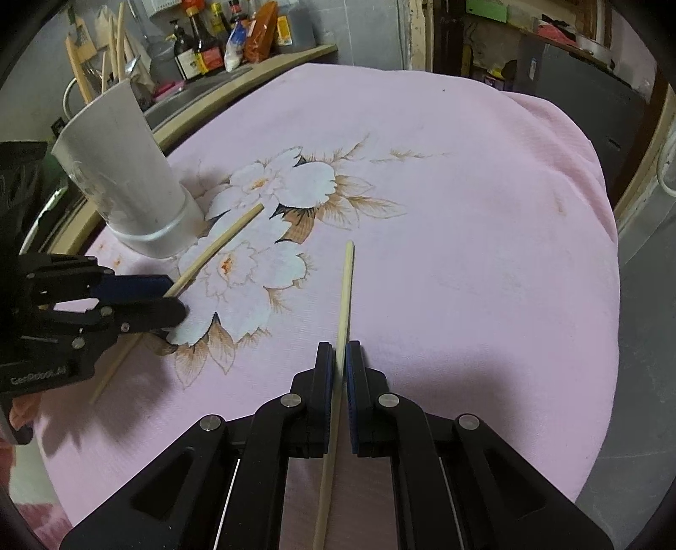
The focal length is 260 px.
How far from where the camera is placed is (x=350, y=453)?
9.6 cm

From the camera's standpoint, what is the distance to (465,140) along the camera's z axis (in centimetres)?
18.2

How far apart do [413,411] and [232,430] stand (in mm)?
57

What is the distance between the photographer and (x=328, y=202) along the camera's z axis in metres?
0.17

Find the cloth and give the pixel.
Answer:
(464,211)

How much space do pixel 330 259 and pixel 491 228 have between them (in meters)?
0.10

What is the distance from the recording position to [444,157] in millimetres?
175

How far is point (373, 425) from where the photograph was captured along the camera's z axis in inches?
2.82

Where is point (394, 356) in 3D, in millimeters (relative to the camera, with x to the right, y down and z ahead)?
(27, 34, 114)

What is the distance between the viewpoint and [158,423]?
10.9 cm

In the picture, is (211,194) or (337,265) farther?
(211,194)

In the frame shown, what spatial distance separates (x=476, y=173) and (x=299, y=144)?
0.15 meters

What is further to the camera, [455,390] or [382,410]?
[455,390]

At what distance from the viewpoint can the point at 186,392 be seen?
117mm

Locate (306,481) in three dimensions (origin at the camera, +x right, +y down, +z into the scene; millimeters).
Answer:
(-13, 89, 91)

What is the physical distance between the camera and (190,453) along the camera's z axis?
0.05m

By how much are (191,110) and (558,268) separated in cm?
56.0

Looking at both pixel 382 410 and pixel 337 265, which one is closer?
pixel 382 410
